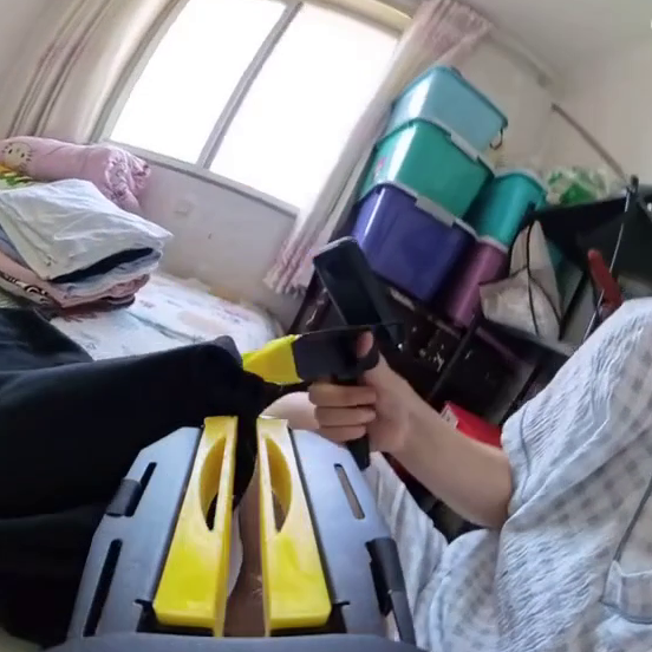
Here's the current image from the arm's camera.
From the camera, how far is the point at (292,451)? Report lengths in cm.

Around 9.9 cm.

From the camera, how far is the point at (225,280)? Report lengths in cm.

Around 175.6 cm.

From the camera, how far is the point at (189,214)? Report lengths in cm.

Around 169.9 cm.

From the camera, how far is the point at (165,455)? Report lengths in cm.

Around 8.5 cm.

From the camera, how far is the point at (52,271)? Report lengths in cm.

Around 49.7 cm.

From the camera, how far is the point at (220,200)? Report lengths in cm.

Around 172.5 cm.

